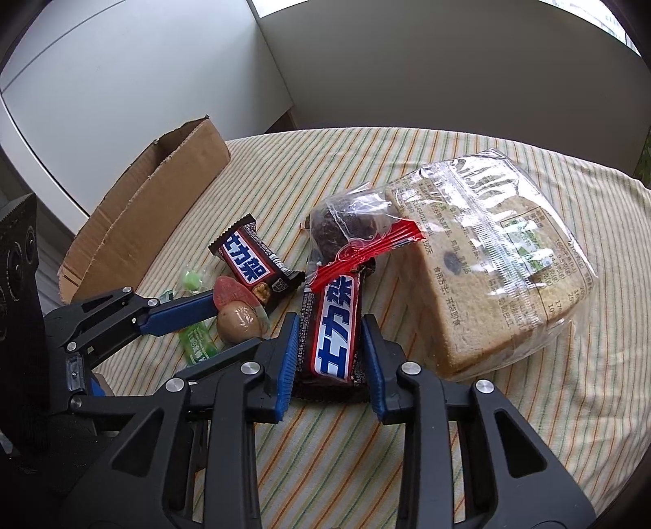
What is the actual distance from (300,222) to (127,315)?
0.13 m

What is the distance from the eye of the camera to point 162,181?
0.20 m

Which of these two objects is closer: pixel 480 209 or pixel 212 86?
pixel 480 209

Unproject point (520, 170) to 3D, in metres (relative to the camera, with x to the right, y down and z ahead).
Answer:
(0.106, -0.047, 0.101)

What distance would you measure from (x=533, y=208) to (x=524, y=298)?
0.150 ft

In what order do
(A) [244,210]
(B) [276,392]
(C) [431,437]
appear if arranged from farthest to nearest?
1. (A) [244,210]
2. (B) [276,392]
3. (C) [431,437]

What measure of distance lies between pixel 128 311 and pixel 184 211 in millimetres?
154

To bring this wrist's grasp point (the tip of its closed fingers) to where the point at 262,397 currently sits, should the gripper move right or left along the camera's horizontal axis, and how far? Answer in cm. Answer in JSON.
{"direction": "left", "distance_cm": 2.1}

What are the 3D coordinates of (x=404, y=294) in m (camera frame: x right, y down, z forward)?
(0.041, 0.019, 0.127)

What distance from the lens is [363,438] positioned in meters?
0.09

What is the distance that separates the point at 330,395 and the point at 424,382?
0.05 metres

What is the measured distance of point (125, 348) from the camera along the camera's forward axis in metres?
0.16

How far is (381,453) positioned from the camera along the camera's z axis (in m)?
0.09

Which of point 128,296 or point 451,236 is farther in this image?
point 128,296

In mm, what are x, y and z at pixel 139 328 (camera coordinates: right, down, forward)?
(-108, 41, 110)

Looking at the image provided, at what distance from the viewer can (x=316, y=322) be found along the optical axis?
0.11 metres

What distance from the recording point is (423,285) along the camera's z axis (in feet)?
0.33

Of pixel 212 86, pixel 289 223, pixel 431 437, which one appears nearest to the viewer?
pixel 431 437

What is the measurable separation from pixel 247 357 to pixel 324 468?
2.64 inches

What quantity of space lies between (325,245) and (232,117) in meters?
0.54

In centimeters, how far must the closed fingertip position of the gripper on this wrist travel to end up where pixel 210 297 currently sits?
7.4

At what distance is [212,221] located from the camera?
213 millimetres

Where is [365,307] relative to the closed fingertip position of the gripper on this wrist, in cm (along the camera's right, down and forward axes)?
(1.9, -1.0, 0.1)

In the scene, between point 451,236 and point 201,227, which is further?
point 201,227

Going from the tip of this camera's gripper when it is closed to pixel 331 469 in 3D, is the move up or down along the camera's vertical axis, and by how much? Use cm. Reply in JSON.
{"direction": "down", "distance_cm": 6.2}

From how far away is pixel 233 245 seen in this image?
16.0 cm

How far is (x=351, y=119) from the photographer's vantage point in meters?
0.64
